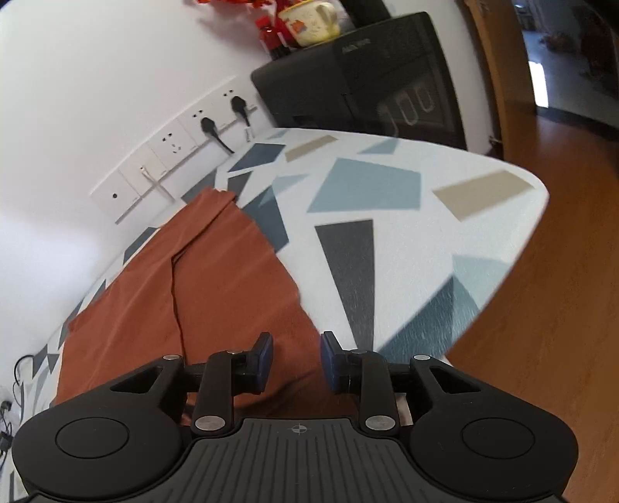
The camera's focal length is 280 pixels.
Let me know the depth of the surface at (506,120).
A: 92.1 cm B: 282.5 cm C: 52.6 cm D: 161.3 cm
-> A
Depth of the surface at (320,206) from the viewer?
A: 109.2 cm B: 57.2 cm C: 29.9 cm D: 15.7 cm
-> C
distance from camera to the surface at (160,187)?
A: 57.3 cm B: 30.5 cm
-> A
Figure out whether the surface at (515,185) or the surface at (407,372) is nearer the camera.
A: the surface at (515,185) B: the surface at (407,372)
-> B
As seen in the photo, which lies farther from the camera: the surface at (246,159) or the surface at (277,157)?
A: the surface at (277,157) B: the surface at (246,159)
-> B
